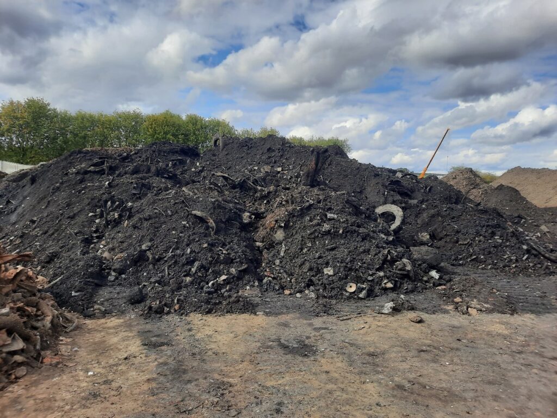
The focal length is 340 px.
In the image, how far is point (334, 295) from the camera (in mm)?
7230

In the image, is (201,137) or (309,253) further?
(201,137)

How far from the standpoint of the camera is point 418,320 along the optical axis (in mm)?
5957

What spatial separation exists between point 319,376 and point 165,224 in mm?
6074

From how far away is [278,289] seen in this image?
7582 mm

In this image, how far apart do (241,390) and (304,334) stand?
195cm

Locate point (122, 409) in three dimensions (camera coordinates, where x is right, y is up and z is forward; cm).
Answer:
(-160, -206, 346)

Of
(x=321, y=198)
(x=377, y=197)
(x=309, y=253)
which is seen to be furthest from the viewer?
(x=377, y=197)

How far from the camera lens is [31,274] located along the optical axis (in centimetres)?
632

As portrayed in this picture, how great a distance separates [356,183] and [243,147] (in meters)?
5.93

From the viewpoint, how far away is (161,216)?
9.18 metres

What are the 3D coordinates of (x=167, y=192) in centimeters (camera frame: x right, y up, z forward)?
(-351, 53, 1066)

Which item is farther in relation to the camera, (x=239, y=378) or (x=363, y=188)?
(x=363, y=188)

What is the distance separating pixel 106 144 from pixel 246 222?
880 inches

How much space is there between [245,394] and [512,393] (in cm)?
303

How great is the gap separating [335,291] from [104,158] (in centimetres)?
1149

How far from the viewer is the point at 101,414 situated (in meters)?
3.38

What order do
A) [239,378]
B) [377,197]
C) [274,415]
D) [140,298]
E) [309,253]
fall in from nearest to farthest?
[274,415] < [239,378] < [140,298] < [309,253] < [377,197]

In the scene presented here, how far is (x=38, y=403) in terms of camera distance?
139 inches

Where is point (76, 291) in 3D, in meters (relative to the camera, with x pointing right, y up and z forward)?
(-4.00, -1.63, 6.70)

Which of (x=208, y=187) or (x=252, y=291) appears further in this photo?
(x=208, y=187)

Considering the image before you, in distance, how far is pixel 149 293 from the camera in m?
6.88

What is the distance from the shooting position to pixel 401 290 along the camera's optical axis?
7410 mm
